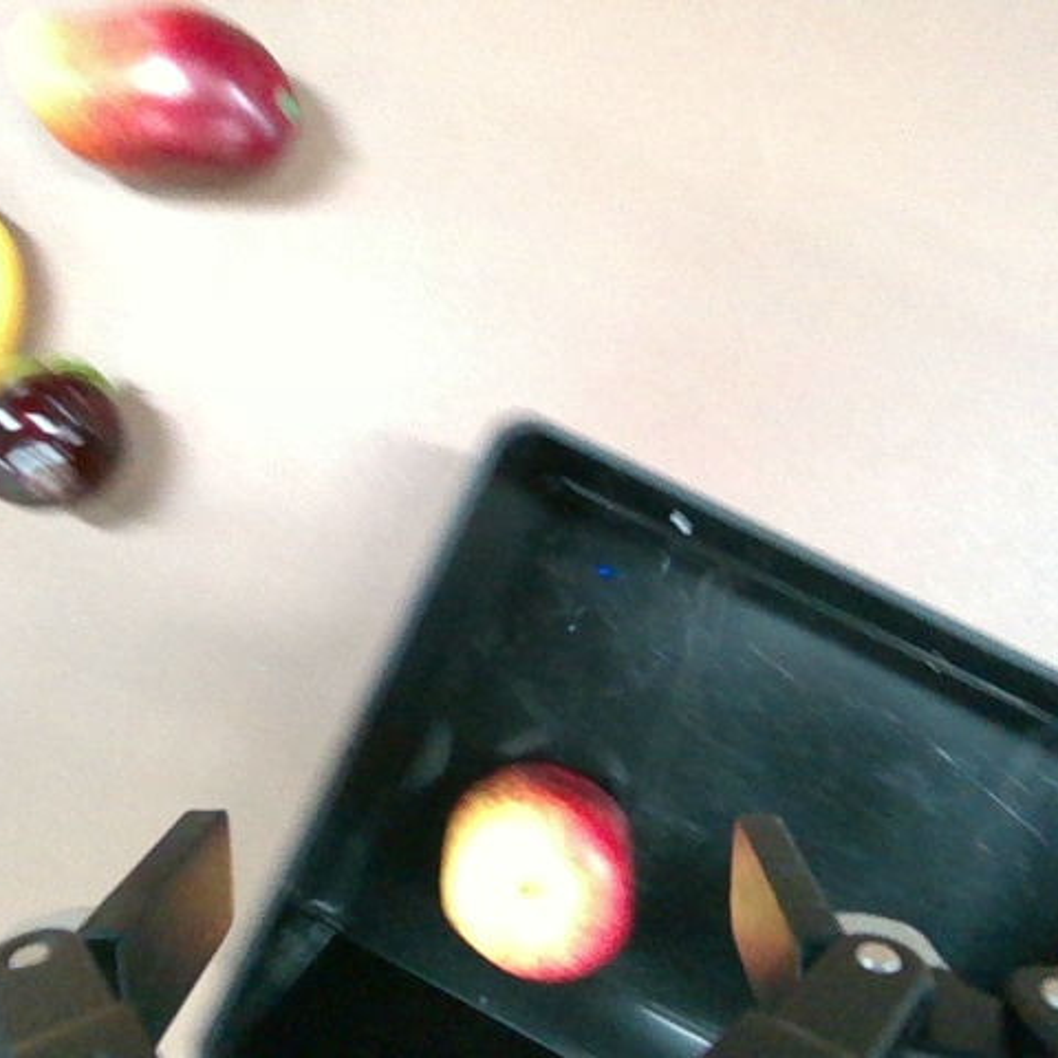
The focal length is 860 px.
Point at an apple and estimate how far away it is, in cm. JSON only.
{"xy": [536, 854], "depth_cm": 29.7}
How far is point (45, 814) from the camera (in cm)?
39.1
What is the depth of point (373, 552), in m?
0.375
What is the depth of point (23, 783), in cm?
39.2
